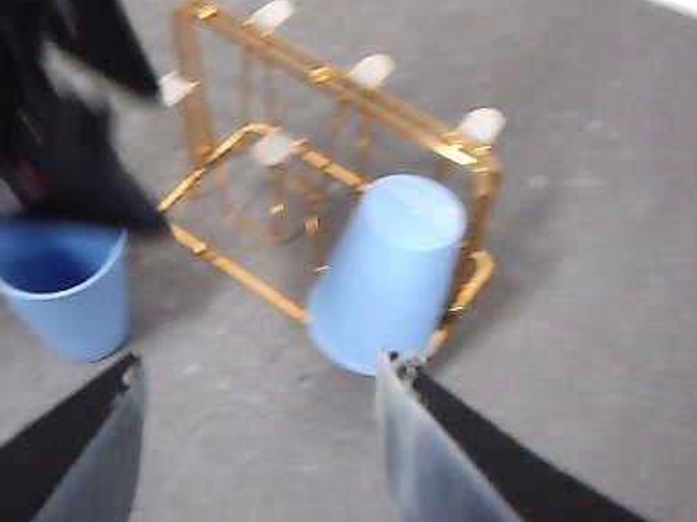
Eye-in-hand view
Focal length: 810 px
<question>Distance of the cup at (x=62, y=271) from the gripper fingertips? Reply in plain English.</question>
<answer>17.2 inches away.</answer>
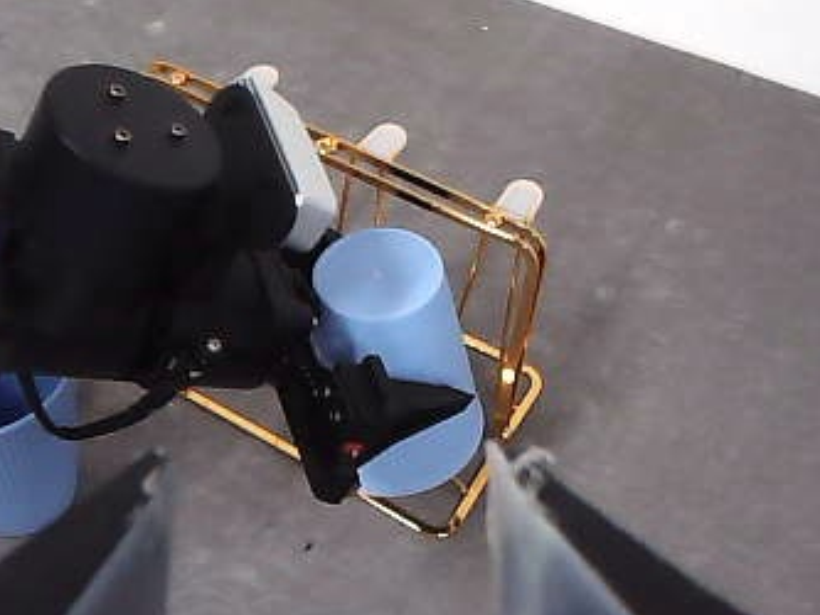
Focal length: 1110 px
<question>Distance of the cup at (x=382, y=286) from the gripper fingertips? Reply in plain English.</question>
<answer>9.6 inches away.</answer>
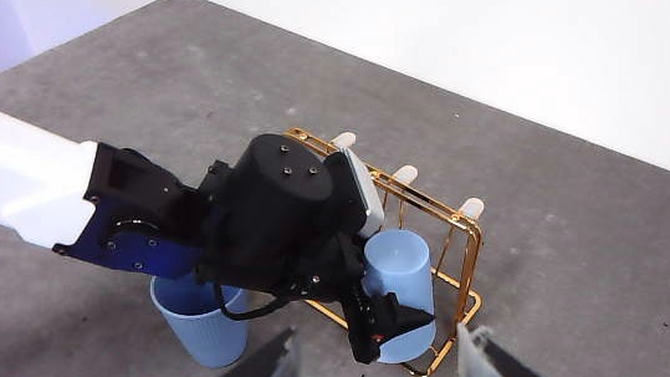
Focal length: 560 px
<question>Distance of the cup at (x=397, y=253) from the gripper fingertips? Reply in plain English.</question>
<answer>9.8 inches away.</answer>
